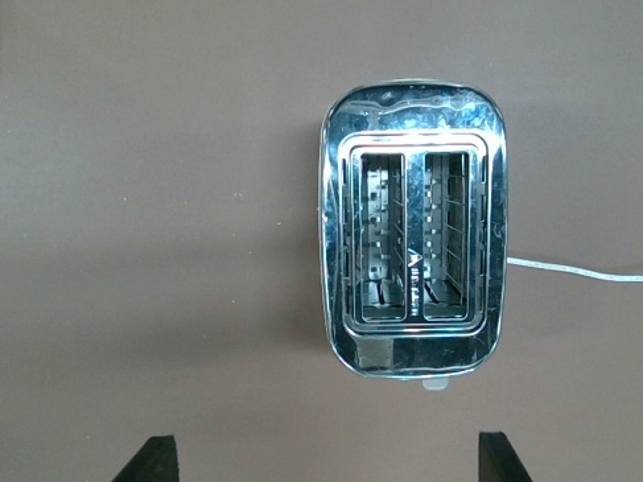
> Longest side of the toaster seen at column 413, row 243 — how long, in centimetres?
About 24.6 centimetres.
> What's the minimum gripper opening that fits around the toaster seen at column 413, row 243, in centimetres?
About 15.4 centimetres.
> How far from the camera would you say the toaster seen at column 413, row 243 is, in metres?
About 0.423 metres.
